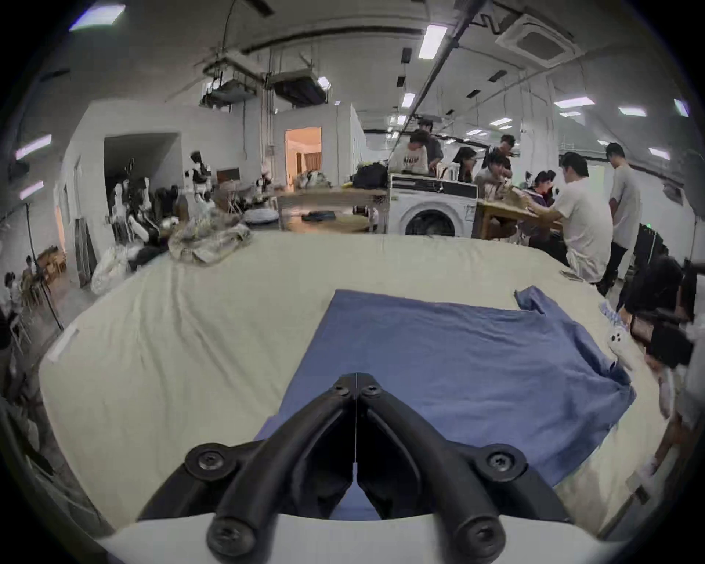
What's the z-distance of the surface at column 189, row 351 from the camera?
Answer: 27.6 centimeters
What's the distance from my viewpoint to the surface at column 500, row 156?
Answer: 159.9 centimeters
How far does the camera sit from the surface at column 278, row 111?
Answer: 456.5 centimeters
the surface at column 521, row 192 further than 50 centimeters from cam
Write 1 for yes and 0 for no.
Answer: 1
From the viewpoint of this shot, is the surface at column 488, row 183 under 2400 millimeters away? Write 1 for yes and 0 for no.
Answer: 1
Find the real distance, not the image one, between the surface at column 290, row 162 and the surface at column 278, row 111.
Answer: 172.3 centimeters
